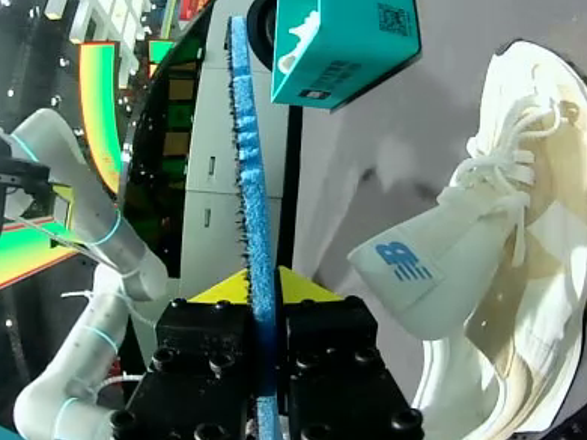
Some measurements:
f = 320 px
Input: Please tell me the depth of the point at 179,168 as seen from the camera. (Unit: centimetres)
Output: 247.5 centimetres
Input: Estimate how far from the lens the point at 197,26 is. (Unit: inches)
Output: 89.9 inches
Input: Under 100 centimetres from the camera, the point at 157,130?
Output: no
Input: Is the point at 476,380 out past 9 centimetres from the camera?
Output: yes
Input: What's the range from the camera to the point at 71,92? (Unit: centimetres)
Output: 511.6 centimetres
